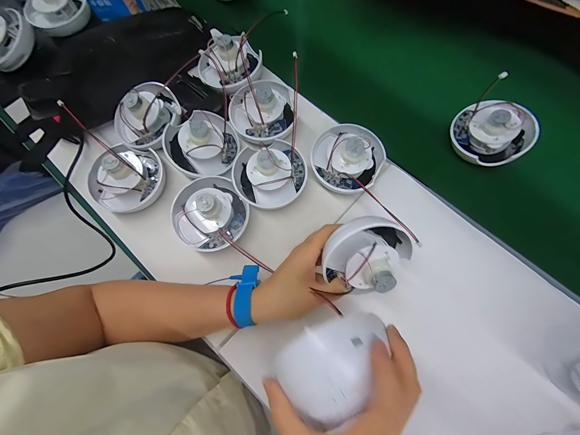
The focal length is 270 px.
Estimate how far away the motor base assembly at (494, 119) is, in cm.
40.2
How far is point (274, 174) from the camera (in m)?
0.36
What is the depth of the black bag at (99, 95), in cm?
44.8
